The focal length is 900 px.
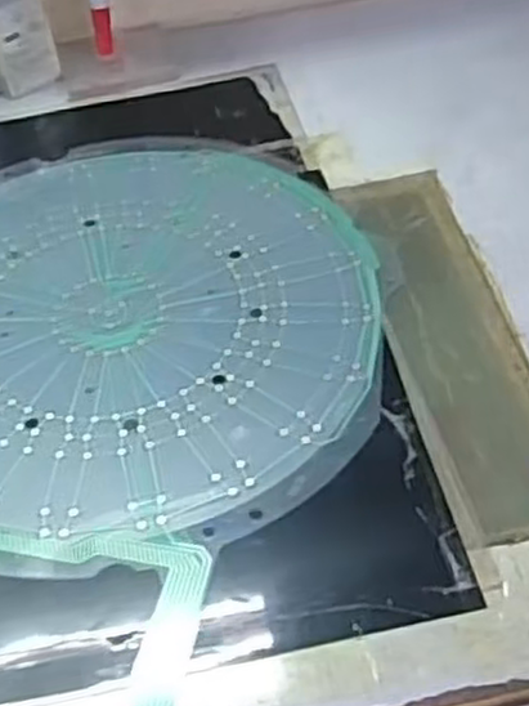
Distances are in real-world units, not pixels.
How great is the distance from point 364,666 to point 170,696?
91mm

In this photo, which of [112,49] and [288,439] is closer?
[288,439]

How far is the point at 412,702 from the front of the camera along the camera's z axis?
396mm

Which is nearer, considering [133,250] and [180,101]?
[133,250]

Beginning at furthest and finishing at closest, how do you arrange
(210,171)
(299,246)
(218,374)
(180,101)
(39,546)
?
(180,101)
(210,171)
(299,246)
(218,374)
(39,546)

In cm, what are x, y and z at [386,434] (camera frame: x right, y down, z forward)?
(6.7, 4.6, 49.7)

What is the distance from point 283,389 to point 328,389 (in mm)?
26

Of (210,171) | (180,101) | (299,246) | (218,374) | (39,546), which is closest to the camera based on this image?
(39,546)

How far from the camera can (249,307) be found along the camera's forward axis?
0.57m

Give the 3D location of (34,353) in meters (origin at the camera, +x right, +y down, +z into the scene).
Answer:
(-0.142, 0.001, 0.556)

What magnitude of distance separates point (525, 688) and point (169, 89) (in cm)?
54.5

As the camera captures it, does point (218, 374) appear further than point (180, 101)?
No

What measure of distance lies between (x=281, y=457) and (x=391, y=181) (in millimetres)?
258

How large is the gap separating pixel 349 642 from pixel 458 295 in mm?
246

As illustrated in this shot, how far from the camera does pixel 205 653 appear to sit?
41.5cm

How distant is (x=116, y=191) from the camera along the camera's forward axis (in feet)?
2.17

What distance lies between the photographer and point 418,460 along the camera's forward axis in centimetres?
48.5

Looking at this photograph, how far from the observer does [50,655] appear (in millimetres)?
422

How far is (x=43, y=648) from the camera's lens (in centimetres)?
42.5

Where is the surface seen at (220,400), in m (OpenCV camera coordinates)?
(-0.025, 0.028, 0.521)

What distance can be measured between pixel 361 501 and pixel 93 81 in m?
0.46

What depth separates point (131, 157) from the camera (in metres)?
0.69

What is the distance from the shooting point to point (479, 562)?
1.446 ft
